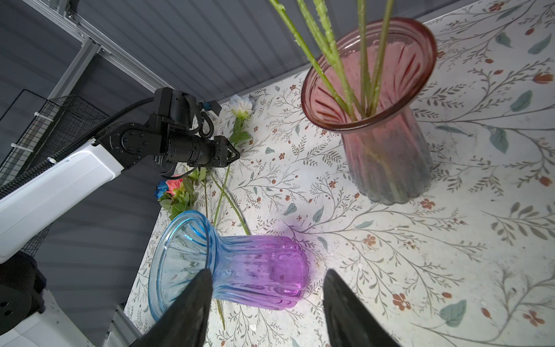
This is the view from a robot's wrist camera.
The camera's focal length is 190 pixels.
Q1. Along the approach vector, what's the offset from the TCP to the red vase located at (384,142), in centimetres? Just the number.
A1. 11.4

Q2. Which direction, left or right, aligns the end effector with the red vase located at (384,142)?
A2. right

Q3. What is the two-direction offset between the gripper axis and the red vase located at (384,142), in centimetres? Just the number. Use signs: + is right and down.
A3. (11.5, -2.5)

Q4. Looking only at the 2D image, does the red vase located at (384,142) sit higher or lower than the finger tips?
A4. higher

